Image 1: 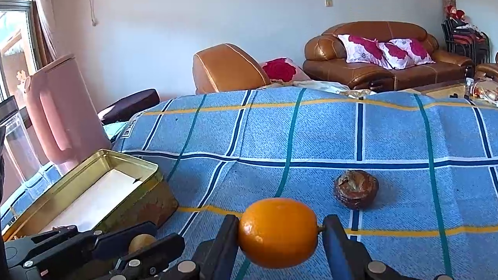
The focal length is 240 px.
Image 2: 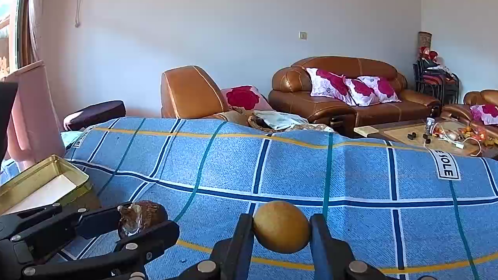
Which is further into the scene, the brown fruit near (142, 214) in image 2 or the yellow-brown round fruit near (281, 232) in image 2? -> The brown fruit.
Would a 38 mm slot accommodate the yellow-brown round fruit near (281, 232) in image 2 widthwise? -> yep
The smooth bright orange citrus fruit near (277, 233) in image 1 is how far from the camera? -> Maybe 101 mm.
